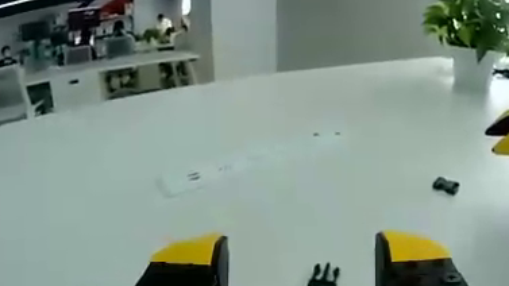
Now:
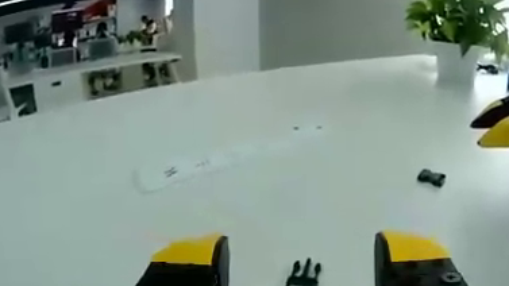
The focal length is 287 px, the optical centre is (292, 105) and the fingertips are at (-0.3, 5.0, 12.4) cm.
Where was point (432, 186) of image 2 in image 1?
[446, 194]
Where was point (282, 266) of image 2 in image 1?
[303, 269]
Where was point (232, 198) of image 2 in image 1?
[252, 203]
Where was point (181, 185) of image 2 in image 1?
[204, 190]
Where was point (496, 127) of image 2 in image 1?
out of view
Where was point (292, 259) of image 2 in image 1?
[312, 262]
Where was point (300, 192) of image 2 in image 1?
[317, 197]
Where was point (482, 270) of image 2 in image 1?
[492, 277]
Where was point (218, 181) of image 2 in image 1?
[237, 185]
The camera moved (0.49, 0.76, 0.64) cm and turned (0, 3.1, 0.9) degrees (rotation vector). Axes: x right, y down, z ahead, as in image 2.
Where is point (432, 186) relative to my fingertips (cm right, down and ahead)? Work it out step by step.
Same point in image 1: (446, 194)
Lens distortion: too large to triangulate
Depth ≈ 26.7 cm
Right of the camera ≈ 14.7 cm
Down from the camera ≈ 8.5 cm
From the fingertips = (right, down, depth) - fingertips = (14.7, 8.5, 26.7) - (-0.3, 5.0, 12.4) = (15.0, 3.5, 14.3) cm
Would the fingertips close on that exact spot? no
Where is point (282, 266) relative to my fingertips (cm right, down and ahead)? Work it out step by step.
Same point in image 1: (303, 269)
Lens distortion: too large to triangulate
Depth ≈ 17.9 cm
Right of the camera ≈ -0.7 cm
Down from the camera ≈ 11.3 cm
From the fingertips = (right, down, depth) - fingertips = (-0.7, 11.3, 17.9) - (-0.3, 5.0, 12.4) = (-0.4, 6.3, 5.5) cm
Would the fingertips close on that exact spot? no
